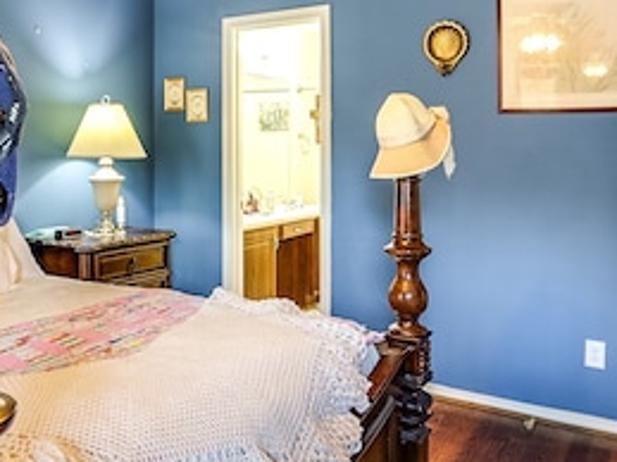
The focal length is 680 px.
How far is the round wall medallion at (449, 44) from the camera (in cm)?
354.9
